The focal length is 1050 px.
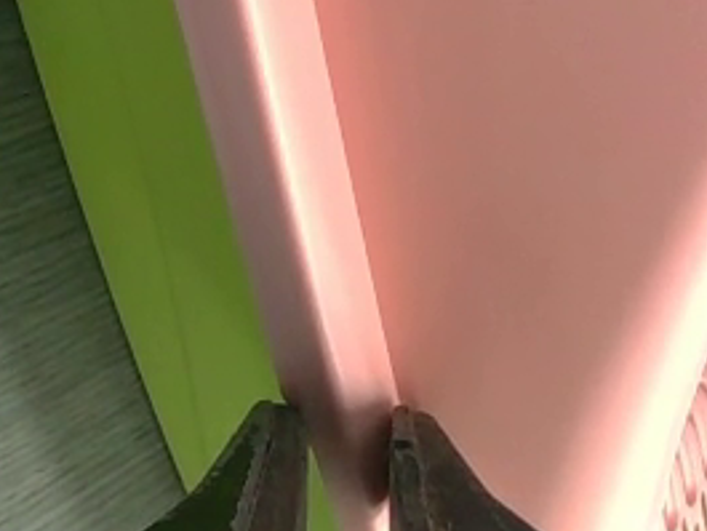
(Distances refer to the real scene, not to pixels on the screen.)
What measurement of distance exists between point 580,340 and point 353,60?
0.045 m

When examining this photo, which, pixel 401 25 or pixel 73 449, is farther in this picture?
pixel 73 449

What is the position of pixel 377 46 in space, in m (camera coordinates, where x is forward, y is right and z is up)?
(0.128, 0.003, 0.026)

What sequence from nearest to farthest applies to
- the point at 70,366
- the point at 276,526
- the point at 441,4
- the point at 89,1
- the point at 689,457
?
the point at 276,526 → the point at 441,4 → the point at 89,1 → the point at 70,366 → the point at 689,457

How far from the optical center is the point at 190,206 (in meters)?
0.164

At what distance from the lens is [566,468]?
0.474 feet

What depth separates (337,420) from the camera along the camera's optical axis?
14.2cm

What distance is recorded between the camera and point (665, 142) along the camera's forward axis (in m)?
0.119

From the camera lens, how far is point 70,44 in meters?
0.172

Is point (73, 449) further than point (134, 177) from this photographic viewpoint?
Yes

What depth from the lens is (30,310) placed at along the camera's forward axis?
19.7 centimetres

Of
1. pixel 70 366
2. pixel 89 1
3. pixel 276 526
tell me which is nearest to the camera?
pixel 276 526

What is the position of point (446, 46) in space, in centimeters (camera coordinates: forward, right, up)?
(12.5, 1.1, 2.6)

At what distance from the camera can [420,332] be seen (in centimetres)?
14.2

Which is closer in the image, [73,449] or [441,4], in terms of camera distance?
[441,4]

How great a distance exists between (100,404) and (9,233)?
4.2cm

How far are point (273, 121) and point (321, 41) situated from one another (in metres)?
0.013

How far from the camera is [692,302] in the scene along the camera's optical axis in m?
0.130

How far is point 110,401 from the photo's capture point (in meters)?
0.214

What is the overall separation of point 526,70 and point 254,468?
5.5 centimetres

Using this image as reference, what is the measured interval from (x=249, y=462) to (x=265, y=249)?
32 mm

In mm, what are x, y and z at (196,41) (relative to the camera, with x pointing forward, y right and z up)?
(126, -19, 27)

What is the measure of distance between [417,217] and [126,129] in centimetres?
5.9
